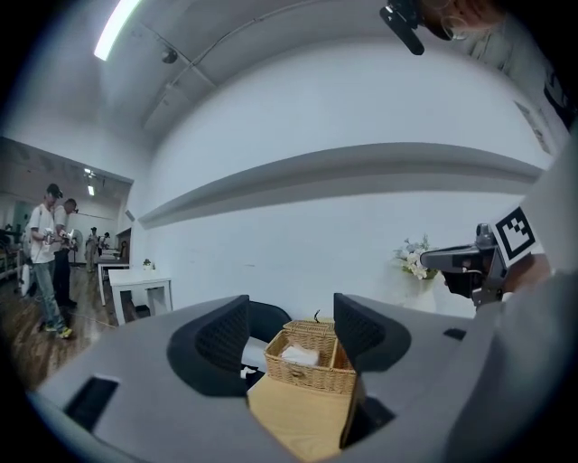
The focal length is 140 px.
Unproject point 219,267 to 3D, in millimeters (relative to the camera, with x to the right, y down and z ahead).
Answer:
(-492, 250, 851)

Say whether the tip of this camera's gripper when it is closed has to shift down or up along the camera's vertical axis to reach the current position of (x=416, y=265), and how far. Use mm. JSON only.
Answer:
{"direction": "down", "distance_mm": 61}

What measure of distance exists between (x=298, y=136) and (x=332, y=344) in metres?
0.813

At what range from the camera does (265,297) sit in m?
0.701

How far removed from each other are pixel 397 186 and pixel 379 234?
0.831 feet

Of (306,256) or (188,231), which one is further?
(188,231)

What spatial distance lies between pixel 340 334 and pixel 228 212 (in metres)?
0.942

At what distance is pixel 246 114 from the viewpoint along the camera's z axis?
29.30 inches

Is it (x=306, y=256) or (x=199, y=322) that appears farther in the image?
(x=306, y=256)

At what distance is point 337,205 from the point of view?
2.073ft

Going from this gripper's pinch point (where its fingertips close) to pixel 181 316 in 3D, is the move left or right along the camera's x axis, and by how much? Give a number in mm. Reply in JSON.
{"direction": "left", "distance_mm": 62}

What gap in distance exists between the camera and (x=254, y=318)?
2.079ft

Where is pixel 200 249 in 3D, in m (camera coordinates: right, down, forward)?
(-0.715, 0.145, 0.950)

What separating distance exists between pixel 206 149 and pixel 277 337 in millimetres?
1219

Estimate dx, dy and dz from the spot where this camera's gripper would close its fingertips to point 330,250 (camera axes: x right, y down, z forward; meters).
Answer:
(0.178, 0.041, 0.507)

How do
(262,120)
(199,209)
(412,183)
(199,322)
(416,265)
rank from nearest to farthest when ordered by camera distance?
(199,322)
(416,265)
(412,183)
(262,120)
(199,209)

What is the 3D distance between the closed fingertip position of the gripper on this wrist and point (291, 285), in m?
0.594

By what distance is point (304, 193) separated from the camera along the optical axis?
0.698 meters

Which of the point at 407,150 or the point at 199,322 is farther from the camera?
the point at 407,150

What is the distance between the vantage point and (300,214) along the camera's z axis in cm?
69.3

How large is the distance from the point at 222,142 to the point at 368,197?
37.88 inches

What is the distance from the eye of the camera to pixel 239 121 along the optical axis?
753mm

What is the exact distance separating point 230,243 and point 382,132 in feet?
3.280

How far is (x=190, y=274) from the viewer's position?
971 millimetres

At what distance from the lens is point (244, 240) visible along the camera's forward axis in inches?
31.50

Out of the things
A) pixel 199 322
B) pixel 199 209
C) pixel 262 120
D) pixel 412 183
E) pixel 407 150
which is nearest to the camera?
pixel 199 322

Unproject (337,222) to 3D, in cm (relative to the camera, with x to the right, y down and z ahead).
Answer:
(21.8, -4.1, 62.3)
